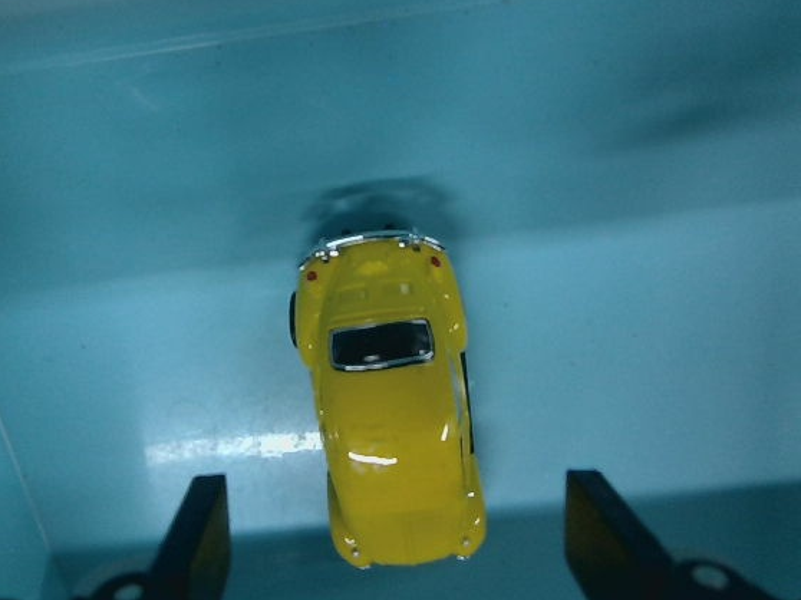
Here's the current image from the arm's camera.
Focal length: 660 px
<question>what sideways move puts the gripper in line with the car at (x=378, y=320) (m)? Format: JSON Use signs: + is right.</question>
<answer>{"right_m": -0.004}</answer>
<question>How far is the car from me, looking through this camera (m)? Format: JSON</question>
<answer>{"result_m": 0.164}</answer>
<question>Based on the wrist camera, what up or down move of the end effector aligns it with the car (m)? Format: JSON Use signs: + is up.</question>
<answer>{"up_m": 0.043}</answer>
